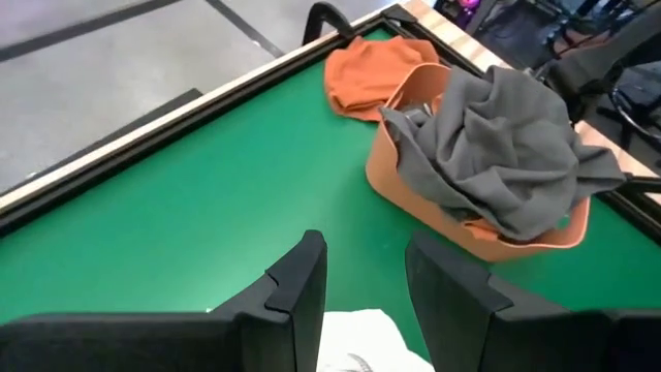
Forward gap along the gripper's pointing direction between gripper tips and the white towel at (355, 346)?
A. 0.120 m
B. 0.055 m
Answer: A
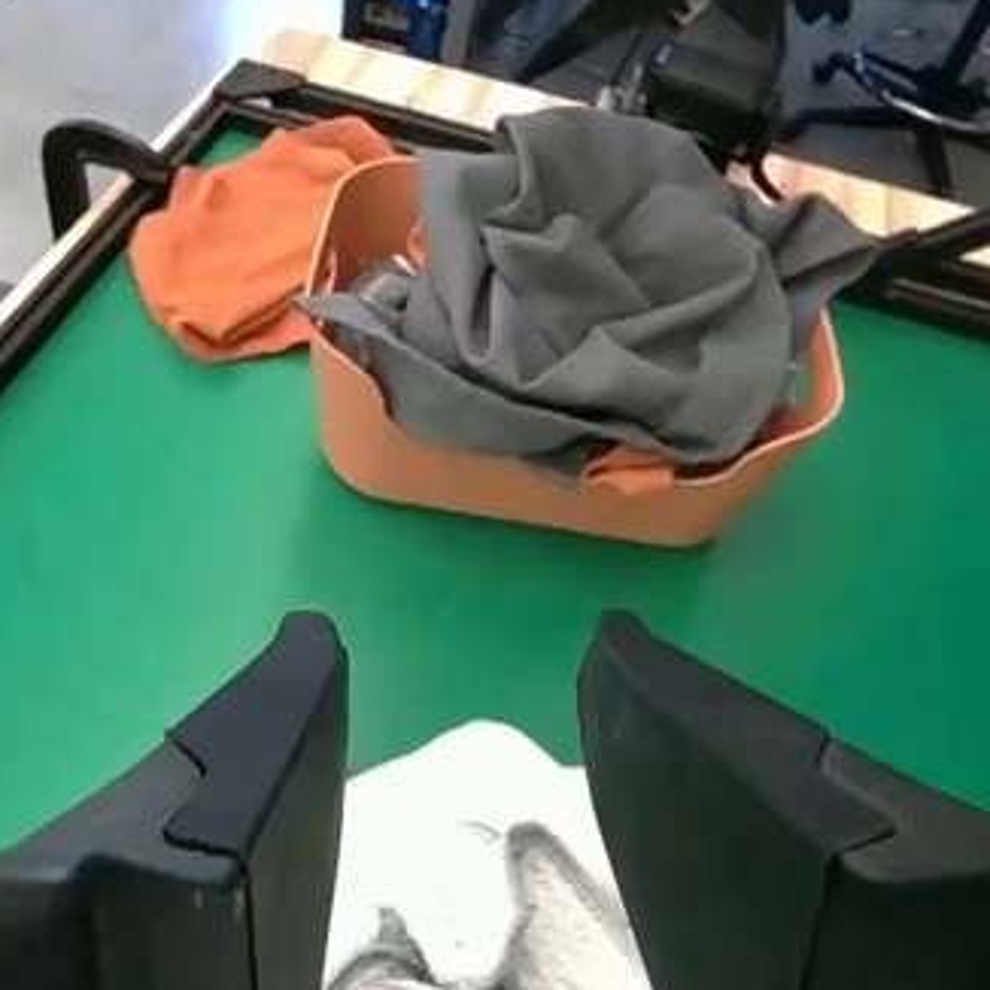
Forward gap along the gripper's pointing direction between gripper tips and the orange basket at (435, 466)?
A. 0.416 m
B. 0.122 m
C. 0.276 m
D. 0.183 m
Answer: A
